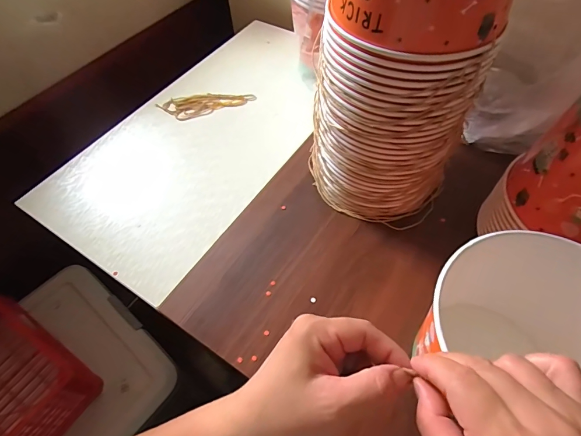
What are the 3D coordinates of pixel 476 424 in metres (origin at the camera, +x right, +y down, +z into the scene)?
(0.090, 0.100, 0.171)

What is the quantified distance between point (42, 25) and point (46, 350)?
70.7cm

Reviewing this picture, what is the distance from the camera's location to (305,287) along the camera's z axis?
41.1 centimetres

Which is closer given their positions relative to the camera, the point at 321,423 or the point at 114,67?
the point at 321,423

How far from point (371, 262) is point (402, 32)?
25.2cm

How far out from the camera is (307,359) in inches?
8.65

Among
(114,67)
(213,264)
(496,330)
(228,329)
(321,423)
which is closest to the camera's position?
(321,423)

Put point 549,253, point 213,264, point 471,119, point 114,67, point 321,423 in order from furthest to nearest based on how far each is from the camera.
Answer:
point 114,67, point 471,119, point 213,264, point 549,253, point 321,423

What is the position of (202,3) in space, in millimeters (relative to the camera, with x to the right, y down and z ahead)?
(-243, -590, 965)

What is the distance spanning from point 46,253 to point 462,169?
896 mm

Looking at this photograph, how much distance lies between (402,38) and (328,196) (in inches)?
9.25

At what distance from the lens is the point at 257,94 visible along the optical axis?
0.630 meters

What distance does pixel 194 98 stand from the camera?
0.626m

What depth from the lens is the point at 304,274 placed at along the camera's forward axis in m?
0.420

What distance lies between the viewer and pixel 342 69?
33.6 cm

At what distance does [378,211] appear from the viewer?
450 mm

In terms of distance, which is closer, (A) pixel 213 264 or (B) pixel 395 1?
(B) pixel 395 1

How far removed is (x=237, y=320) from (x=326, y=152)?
8.82 inches

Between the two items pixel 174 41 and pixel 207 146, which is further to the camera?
pixel 174 41

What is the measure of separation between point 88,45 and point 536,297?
1145 mm

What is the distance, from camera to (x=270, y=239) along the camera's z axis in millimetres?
448

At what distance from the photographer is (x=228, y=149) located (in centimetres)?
55.2

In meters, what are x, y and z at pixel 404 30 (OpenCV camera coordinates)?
(0.090, -0.148, 0.278)
